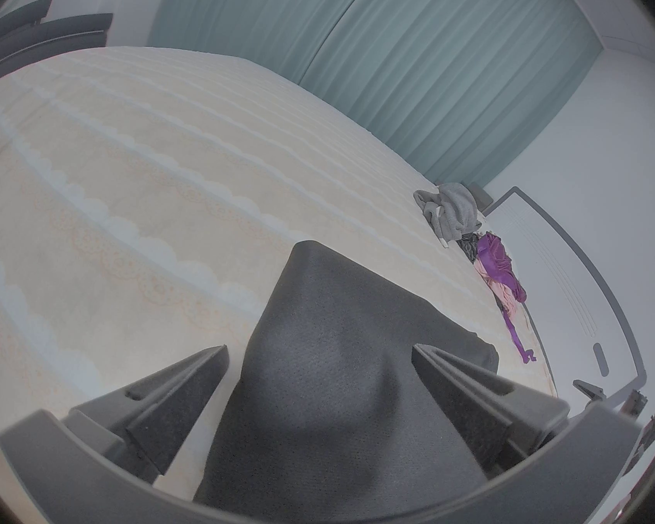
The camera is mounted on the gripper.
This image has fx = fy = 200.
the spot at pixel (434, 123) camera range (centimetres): 118.4
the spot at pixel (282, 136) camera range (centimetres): 28.2
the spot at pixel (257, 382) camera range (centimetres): 8.4
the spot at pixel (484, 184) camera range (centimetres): 143.8
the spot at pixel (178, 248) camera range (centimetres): 10.4
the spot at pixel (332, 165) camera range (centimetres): 32.3
